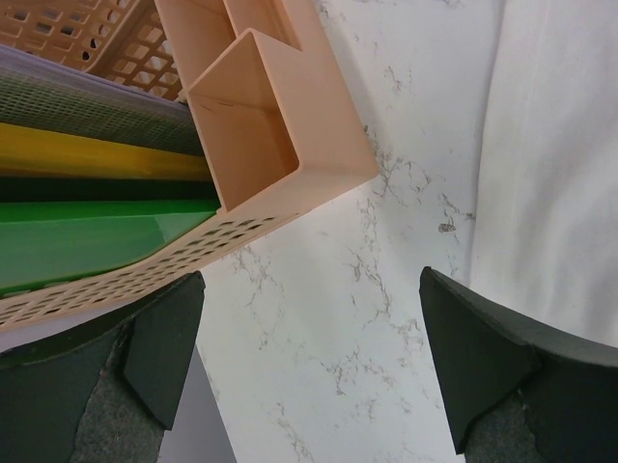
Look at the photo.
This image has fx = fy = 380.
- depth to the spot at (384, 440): 0.278m.
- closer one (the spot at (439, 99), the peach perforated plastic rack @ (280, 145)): The spot at (439, 99).
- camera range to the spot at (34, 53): 0.373m.
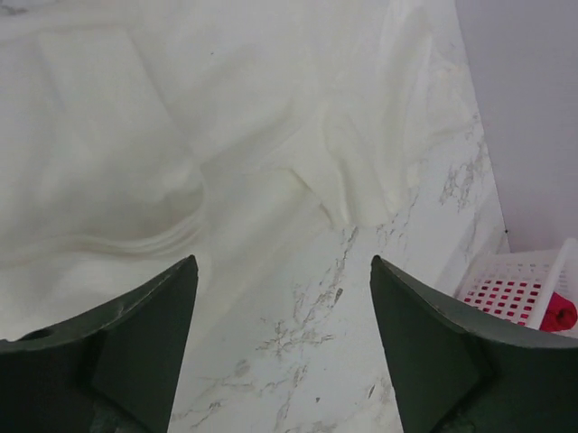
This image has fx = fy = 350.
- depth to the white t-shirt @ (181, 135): 0.212m.
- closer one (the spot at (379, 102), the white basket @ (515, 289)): The spot at (379, 102).
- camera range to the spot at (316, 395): 0.313m.
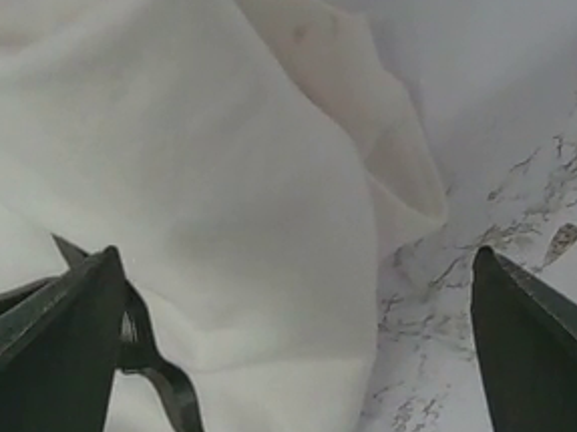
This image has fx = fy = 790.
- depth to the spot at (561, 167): 0.236m.
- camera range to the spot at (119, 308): 0.152m.
